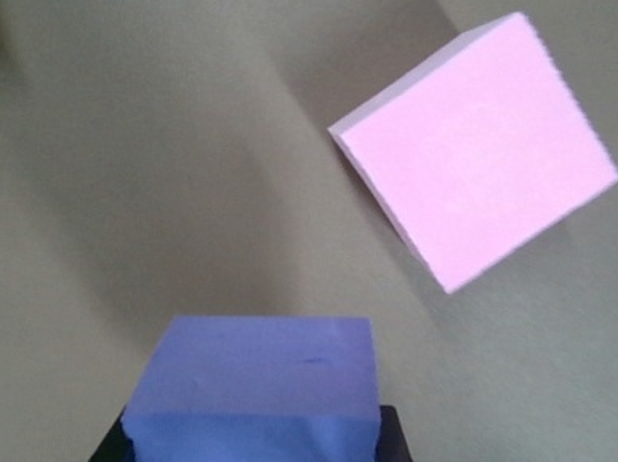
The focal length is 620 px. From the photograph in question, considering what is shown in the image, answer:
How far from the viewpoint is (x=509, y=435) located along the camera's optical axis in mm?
267

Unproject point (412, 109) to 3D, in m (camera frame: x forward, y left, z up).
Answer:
(0.182, -0.030, 0.036)

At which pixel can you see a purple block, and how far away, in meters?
(248, 448), 0.135 meters

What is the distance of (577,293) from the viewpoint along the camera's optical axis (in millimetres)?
256

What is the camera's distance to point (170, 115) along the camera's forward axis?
0.24 meters

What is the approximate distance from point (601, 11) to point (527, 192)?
0.318 ft

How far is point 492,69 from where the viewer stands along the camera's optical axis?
0.592 feet

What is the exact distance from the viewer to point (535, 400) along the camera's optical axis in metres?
0.26

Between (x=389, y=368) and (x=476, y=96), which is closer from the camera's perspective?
(x=476, y=96)

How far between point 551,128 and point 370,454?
0.11 metres

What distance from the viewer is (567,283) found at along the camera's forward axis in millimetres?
255

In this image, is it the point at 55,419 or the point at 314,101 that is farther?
the point at 55,419

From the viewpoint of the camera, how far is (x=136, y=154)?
0.788 ft

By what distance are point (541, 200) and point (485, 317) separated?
0.08m

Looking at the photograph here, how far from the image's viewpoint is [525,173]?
0.19 meters

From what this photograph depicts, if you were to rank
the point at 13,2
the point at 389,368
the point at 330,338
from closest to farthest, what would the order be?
the point at 330,338, the point at 13,2, the point at 389,368

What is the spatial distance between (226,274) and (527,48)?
0.455ft

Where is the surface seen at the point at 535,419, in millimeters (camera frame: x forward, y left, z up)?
(266, -96, -80)
